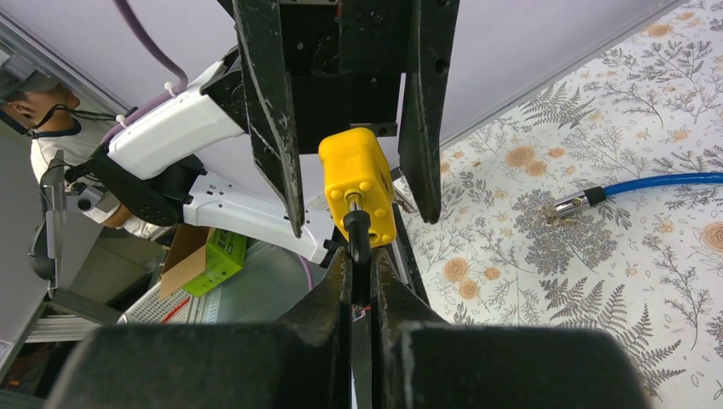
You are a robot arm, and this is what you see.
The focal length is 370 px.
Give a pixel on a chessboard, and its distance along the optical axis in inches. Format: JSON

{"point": null, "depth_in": null}

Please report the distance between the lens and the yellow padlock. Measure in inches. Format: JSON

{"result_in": 6.0}

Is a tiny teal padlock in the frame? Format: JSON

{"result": false}

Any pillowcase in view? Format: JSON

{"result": false}

